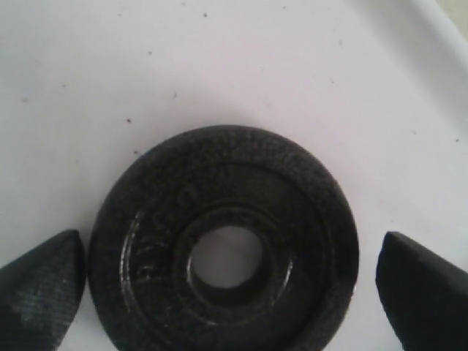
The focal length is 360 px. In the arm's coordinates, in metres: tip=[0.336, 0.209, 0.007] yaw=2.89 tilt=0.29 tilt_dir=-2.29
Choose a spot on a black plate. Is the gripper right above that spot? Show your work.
Black plate: pixel (227, 242)
Spot straight below the gripper: (225, 241)
Offset right in the picture ≈ 0.000 m
Offset up in the picture ≈ -0.001 m
Picture right, in the arm's axes = (cos(yaw), sin(yaw)) = (cos(2.89), sin(2.89)) = (-0.969, 0.249)
Picture up, in the arm's axes = (-sin(yaw), cos(yaw)) = (-0.249, -0.969)
Move = offset right × picture right + offset up × picture up = 0.000 × (-0.969, 0.249) + (-0.001) × (-0.249, -0.969) = (0.000, 0.001) m
Target = tip + move = (0.336, 0.209) + (0.000, 0.001) = (0.336, 0.210) m
Length of the move = √(0.000² + 0.001²) = 0.001 m
Lined up (within 0.02 m)? 0.001 < 0.02, so yes
